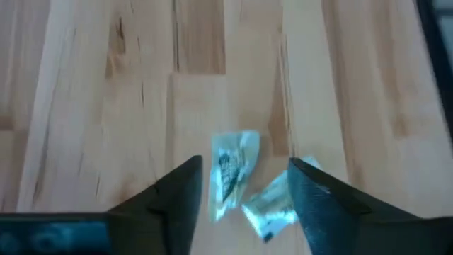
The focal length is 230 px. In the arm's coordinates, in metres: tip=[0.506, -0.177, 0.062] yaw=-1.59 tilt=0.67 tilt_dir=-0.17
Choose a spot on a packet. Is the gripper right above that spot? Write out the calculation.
Packet: at (235, 145)
Spot straight below the gripper: (235, 179)
Offset right in the image ≈ 0.000 m
Offset up in the image ≈ 0.023 m
Image right, in the arm's axes = (cos(yaw), sin(yaw)) = (cos(-1.59), sin(-1.59)) = (-0.019, -1.000)
Image up, in the arm's axes = (-sin(yaw), cos(yaw)) = (1.000, -0.019)
Move = offset right · image right + offset up · image up = 0.000 · (-0.019, -1.000) + 0.023 · (1.000, -0.019) = (0.023, 0.000) m
Target = tip + move = (0.506, -0.177) + (0.023, 0.000) = (0.529, -0.177) m
Length of the move = √(0.023² + 0.000²) = 0.023 m
Lined up (within 0.02 m)? 0.023 ≥ 0.02, so no
